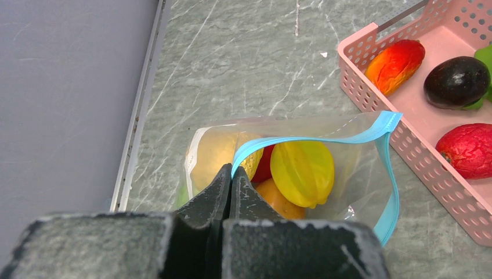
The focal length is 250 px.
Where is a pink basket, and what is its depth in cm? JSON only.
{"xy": [451, 28], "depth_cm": 38.4}
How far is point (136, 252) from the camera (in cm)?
3.1
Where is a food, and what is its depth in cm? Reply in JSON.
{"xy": [393, 66], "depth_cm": 33.4}
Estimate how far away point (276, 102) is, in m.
0.415
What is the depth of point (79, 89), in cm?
40.3
